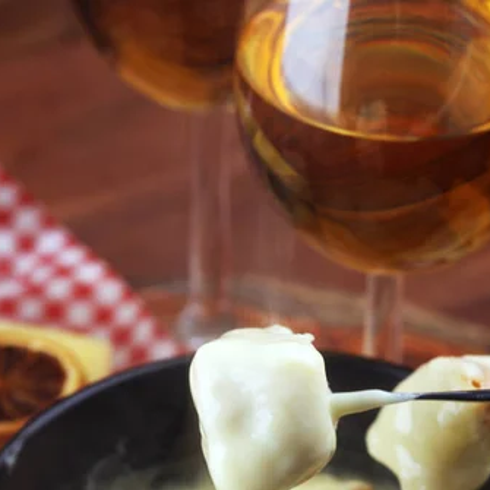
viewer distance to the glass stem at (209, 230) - 66.9 cm
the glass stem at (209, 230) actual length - 7.8 cm
